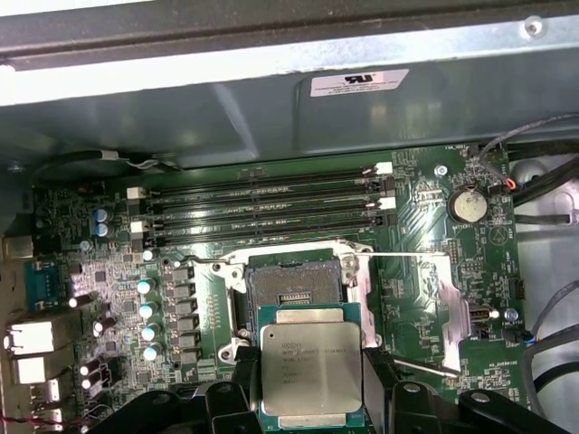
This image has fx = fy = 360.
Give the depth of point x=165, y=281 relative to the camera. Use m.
0.225m

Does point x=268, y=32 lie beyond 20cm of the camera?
no

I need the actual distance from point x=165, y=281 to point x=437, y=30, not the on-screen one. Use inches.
7.9in

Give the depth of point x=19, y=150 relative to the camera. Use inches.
6.1in

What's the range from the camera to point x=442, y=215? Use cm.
22.4cm

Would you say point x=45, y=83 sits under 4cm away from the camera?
no

